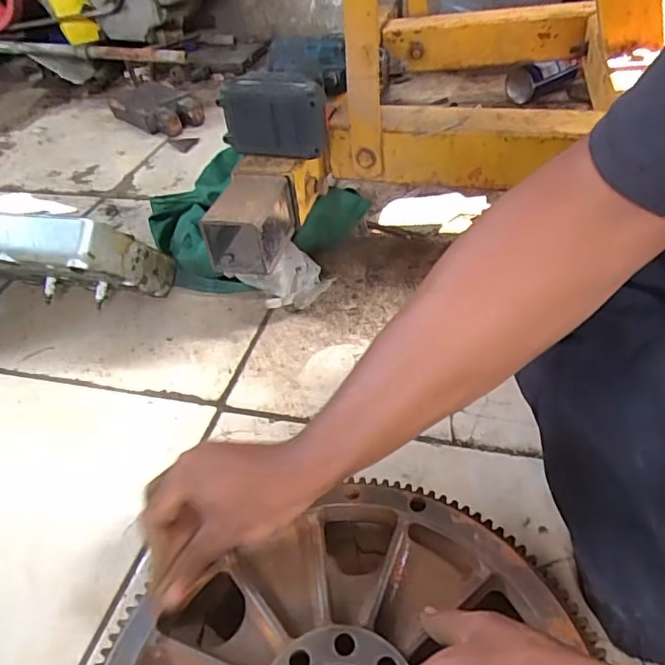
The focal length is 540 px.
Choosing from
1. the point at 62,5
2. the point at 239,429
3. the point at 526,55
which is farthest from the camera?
the point at 62,5

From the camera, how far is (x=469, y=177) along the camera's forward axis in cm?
64.3

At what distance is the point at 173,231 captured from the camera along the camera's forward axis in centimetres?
80.1

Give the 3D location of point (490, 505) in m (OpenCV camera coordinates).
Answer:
(0.132, 0.144, 0.454)

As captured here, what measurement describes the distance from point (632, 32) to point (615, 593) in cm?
65.7

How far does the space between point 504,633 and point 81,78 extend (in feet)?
5.00

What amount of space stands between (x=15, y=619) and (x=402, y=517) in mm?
309

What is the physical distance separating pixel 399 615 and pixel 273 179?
0.43m

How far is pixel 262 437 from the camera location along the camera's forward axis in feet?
1.76

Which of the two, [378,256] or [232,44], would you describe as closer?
[378,256]

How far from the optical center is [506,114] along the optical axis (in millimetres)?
616

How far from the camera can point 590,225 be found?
294 mm

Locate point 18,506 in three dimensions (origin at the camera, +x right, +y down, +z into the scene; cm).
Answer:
(-28.8, 15.9, 49.9)

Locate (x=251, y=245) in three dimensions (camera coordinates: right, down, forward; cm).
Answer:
(-8.6, -9.2, 57.7)

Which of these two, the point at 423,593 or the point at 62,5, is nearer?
the point at 423,593

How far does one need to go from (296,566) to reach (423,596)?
0.09 metres

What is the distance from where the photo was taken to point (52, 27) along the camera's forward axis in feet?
4.09

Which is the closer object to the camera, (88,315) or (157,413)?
(157,413)

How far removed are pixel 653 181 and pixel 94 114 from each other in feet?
4.09

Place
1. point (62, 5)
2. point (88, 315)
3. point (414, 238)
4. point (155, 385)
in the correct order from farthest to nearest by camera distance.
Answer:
point (62, 5)
point (414, 238)
point (88, 315)
point (155, 385)

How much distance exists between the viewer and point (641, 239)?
29.6 cm

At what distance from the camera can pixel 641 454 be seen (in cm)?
33.5

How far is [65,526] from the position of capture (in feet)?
1.57
